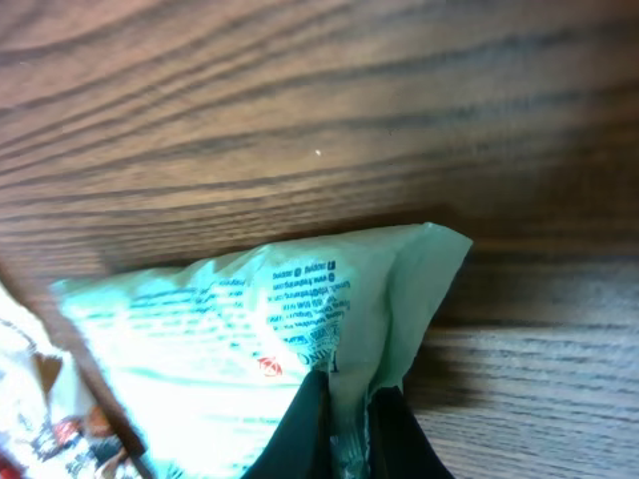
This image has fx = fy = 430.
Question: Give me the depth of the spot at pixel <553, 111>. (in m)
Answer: About 0.067 m

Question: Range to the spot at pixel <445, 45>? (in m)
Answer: About 0.071 m

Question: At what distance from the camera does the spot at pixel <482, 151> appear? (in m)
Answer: About 0.076 m

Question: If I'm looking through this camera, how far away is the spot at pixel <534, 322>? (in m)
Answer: About 0.085 m

